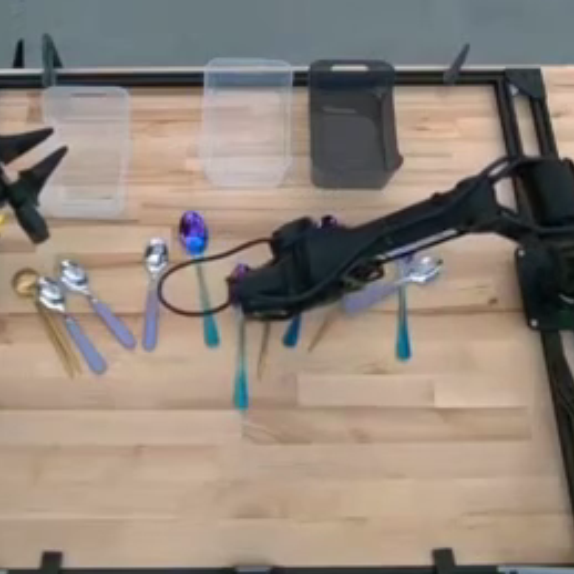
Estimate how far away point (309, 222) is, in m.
0.940
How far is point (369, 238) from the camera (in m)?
0.754
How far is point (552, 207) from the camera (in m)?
0.692
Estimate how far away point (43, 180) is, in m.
0.853
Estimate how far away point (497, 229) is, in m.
0.708
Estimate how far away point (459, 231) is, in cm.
71.6
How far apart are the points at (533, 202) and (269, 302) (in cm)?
31.5
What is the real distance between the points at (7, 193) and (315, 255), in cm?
36.3
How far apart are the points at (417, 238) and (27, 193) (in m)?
0.437
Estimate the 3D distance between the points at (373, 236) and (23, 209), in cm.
38.8
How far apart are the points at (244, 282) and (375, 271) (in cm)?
20.9
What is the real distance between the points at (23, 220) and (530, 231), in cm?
53.7
